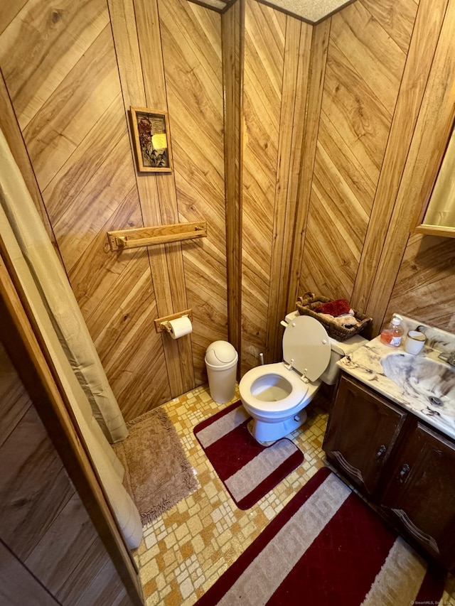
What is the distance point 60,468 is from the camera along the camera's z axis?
580 millimetres

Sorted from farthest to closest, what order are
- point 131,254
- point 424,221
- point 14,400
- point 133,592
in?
point 131,254
point 424,221
point 133,592
point 14,400

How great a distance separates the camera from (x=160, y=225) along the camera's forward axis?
4.94 ft

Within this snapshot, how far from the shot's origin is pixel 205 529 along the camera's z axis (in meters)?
1.31

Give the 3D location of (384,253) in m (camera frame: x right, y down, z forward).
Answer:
(0.91, -0.29, 1.44)

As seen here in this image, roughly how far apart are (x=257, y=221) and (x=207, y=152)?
52 centimetres

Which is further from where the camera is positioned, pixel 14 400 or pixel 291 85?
pixel 291 85

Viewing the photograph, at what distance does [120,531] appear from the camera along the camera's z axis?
0.98 metres

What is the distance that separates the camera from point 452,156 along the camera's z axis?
42.4 inches

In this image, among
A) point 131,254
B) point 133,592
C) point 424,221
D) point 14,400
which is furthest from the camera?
point 131,254

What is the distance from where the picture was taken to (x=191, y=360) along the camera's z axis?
2.02m

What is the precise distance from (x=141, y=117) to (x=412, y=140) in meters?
1.35

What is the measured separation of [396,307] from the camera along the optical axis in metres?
1.46

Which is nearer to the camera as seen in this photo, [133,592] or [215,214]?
[133,592]

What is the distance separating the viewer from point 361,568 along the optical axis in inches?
46.1

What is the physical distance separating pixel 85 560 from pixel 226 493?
0.93 metres

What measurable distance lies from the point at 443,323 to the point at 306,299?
78 cm

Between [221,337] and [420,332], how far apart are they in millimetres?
1343

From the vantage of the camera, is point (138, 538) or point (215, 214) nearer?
point (138, 538)

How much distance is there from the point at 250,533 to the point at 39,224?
5.91 feet

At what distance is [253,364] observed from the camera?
2180mm

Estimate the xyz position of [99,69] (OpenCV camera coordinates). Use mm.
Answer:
(-582, -1064, 1133)

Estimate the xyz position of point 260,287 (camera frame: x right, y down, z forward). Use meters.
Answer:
(0.25, -0.12, 1.90)
